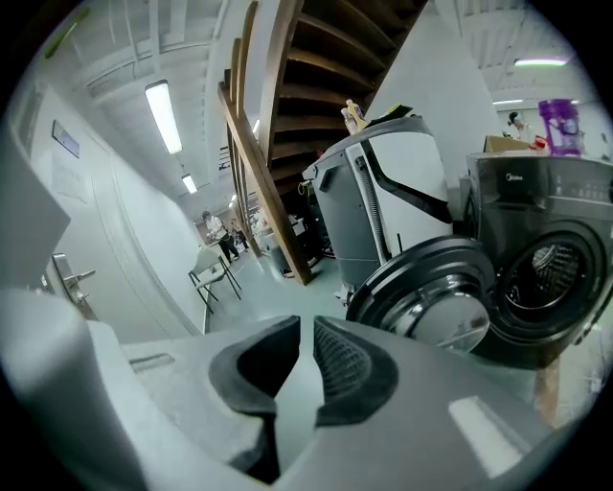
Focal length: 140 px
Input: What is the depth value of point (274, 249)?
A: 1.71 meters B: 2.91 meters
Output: A: 1.71 meters
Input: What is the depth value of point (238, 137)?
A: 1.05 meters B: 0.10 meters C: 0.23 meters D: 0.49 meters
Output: A: 1.05 meters
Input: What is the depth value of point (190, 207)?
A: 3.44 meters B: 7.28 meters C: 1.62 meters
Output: A: 3.44 meters
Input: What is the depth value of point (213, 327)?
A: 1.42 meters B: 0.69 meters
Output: A: 1.42 meters
